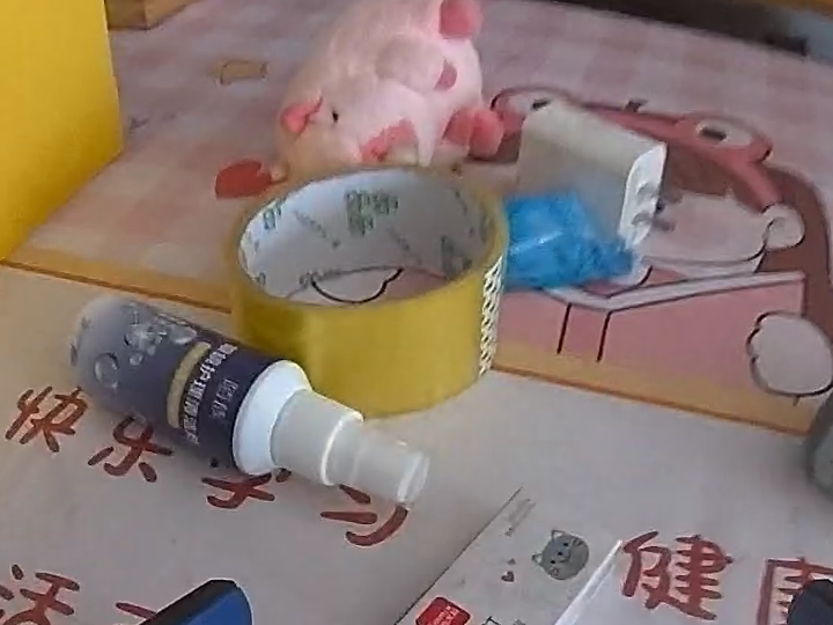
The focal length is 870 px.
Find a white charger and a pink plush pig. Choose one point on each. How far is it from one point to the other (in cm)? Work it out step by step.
White charger: at (594, 168), depth: about 30.5 cm
Pink plush pig: at (391, 87), depth: about 30.4 cm
Gap across the image: about 8.0 cm
Depth gap = 30.5 - 30.4 = 0.1 cm
Total distance = sqrt(gap across the image^2 + depth gap^2) = sqrt(8.0^2 + 0.1^2) = 8.0 cm
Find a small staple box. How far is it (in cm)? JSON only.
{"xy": [506, 615], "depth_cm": 19.4}
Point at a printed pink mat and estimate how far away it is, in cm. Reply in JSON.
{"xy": [778, 561], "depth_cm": 22.6}
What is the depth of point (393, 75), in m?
0.307
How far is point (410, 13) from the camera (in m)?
0.314
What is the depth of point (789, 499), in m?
0.243
